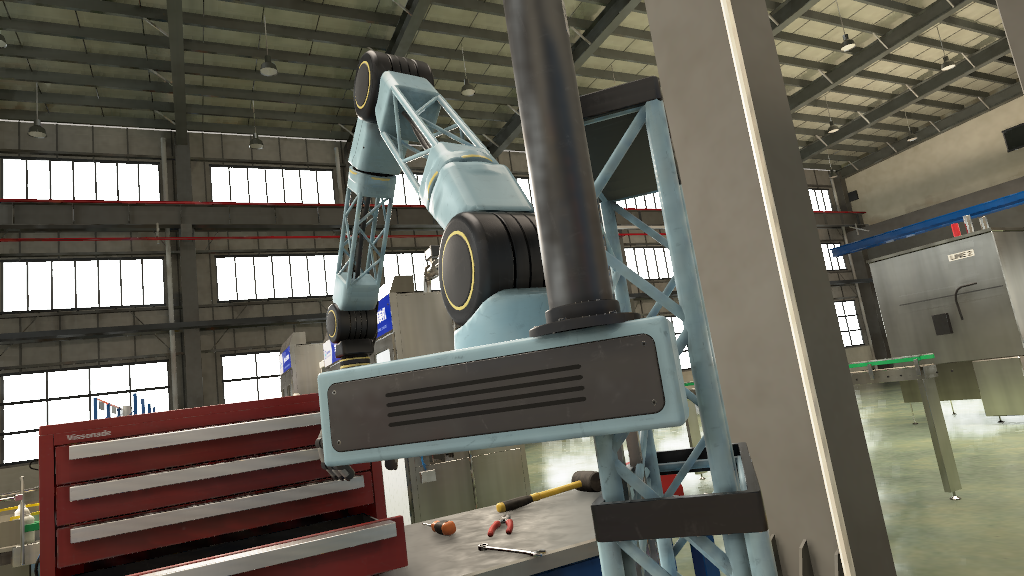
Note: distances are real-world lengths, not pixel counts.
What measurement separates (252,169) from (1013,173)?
25.252 m

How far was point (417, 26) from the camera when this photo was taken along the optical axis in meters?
12.727

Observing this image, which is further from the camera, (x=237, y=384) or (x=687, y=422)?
(x=237, y=384)

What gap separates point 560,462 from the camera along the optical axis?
9948mm

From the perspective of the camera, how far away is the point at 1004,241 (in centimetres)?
765.0

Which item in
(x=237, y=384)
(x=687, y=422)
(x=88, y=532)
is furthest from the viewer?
(x=237, y=384)

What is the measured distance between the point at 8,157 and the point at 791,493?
17.683 m

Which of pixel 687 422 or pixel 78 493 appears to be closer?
pixel 78 493

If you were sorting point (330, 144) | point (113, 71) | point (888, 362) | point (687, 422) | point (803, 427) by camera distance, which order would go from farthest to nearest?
point (330, 144) → point (113, 71) → point (687, 422) → point (888, 362) → point (803, 427)

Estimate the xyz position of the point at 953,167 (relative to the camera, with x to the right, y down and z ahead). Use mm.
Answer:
(16796, -4584, 23702)

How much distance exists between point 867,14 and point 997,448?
14.195 m

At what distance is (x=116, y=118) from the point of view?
49.840 feet

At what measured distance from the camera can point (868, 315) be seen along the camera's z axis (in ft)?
87.169

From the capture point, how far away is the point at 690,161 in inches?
133.06

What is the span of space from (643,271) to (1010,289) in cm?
1458.6

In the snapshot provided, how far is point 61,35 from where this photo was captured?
11.962 meters

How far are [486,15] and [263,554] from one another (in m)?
14.366

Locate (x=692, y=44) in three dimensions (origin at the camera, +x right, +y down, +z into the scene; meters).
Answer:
(0.964, -1.300, 3.326)

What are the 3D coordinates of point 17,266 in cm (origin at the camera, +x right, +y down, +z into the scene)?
(-1113.3, -48.4, 1402.6)

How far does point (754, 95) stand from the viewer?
306.6 centimetres

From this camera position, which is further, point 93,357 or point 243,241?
point 243,241

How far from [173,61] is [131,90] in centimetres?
264.9

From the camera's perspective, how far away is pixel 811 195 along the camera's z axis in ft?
88.638
